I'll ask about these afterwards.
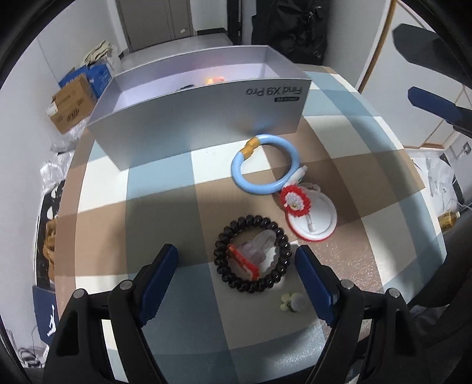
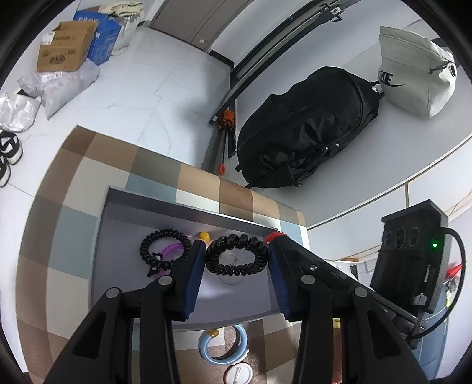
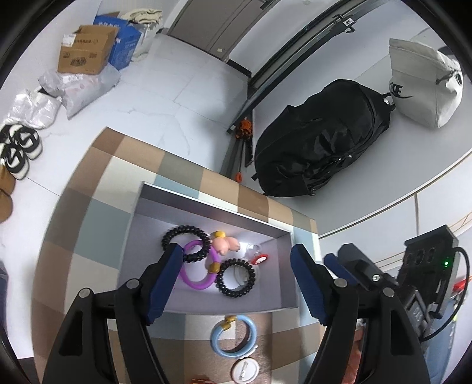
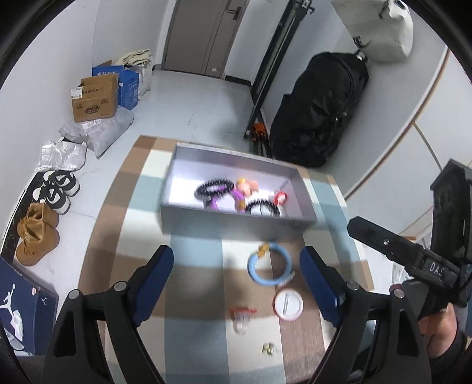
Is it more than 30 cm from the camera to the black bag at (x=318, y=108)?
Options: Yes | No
Yes
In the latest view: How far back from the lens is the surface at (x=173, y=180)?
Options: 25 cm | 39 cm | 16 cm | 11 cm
25 cm
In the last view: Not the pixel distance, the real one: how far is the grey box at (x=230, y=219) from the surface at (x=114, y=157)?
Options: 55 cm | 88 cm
88 cm
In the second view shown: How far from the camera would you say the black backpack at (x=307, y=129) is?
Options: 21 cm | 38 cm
38 cm
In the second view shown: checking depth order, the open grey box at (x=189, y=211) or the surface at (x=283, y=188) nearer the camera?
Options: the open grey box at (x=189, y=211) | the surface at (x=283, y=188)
the open grey box at (x=189, y=211)
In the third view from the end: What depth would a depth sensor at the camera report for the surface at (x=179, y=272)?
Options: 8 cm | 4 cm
8 cm
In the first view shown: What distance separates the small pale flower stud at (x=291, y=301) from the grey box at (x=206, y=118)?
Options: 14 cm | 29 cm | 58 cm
14 cm
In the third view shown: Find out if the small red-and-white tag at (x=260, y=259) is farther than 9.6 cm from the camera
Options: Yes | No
Yes
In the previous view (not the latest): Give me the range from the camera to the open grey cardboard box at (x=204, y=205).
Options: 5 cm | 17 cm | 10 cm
17 cm
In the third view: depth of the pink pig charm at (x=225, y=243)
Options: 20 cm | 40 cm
20 cm
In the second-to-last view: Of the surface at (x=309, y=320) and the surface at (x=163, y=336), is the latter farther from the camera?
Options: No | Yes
No
